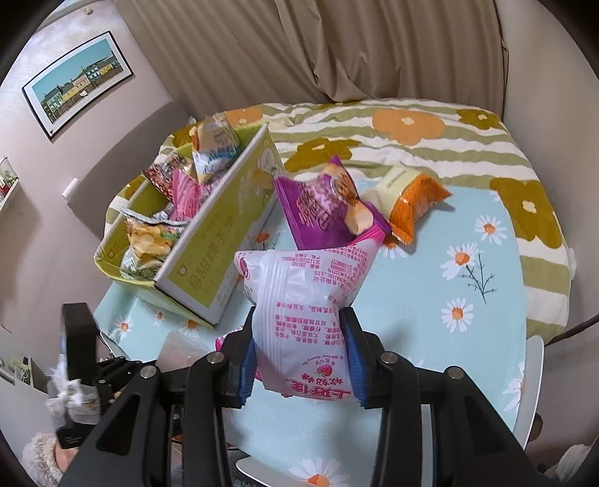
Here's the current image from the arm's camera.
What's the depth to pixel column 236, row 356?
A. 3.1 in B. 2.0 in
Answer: A
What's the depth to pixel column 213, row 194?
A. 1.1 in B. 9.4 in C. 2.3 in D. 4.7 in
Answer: B
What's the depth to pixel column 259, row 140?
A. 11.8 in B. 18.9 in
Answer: A
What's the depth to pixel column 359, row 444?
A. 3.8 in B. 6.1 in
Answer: B
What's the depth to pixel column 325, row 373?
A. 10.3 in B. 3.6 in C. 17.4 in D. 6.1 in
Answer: B
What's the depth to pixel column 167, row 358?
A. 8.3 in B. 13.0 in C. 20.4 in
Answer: A
